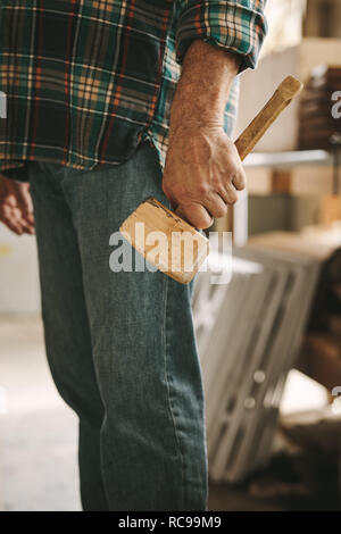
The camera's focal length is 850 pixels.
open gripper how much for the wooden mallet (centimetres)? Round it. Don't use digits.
ten centimetres
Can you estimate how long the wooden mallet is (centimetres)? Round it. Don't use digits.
twenty-nine centimetres
